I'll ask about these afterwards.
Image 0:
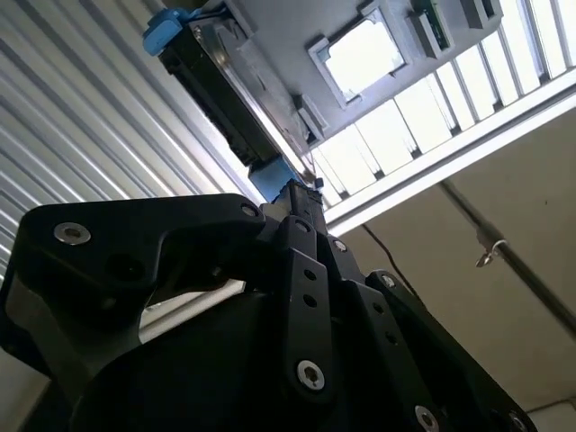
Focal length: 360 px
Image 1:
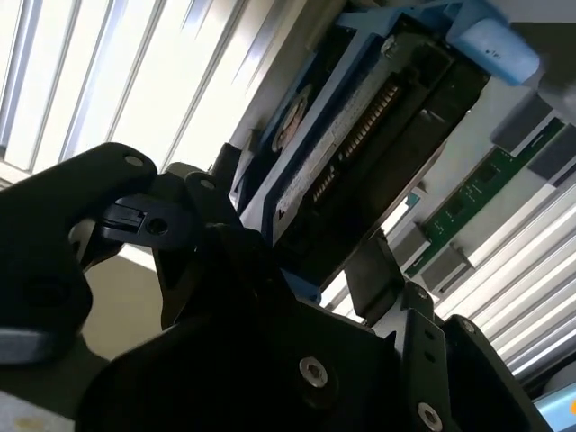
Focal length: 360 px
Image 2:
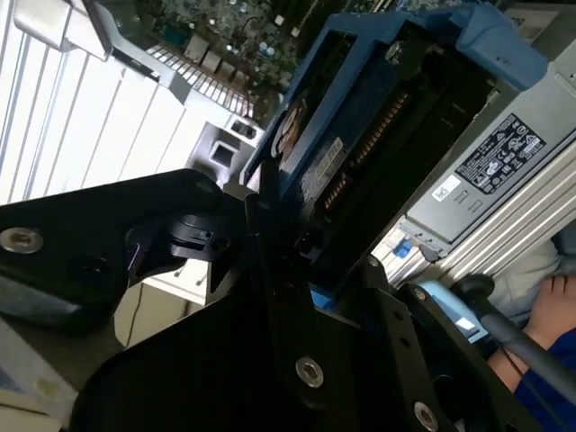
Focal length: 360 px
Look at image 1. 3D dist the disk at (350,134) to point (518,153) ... 0.18 m
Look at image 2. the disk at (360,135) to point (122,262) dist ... 0.07 m
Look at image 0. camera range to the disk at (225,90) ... 0.16 m
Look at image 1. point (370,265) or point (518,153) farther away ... Point (518,153)
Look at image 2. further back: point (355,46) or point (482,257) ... Point (482,257)
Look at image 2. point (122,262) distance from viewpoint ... 0.07 m
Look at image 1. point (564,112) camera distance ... 0.10 m
